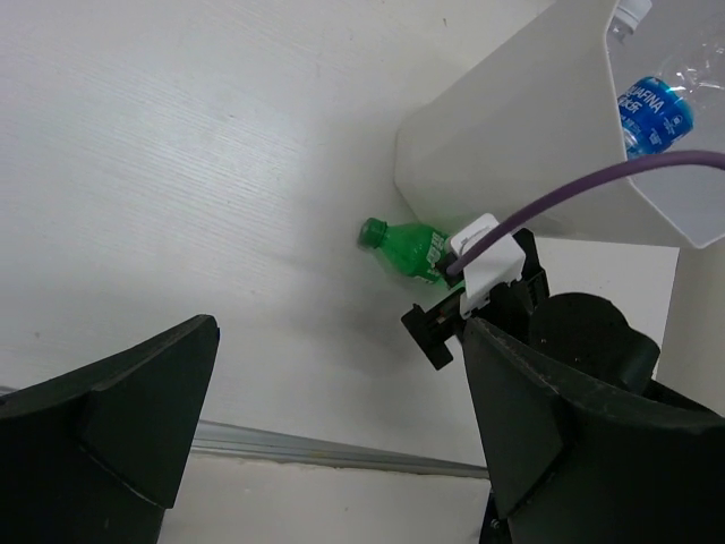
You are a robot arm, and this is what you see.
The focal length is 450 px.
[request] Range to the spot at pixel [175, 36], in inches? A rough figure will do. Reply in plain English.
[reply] Approximately 16 in.
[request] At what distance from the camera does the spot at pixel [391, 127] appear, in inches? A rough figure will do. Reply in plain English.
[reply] The camera is 21 in from the spot at pixel [391, 127].
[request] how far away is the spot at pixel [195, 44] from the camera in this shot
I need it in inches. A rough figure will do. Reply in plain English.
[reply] I'd say 17 in.
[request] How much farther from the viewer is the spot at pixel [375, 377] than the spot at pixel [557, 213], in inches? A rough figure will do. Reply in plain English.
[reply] Roughly 7 in farther from the camera.
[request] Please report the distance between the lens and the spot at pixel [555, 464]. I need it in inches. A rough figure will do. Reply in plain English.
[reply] 3 in.
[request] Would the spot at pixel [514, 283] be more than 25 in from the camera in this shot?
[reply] nope
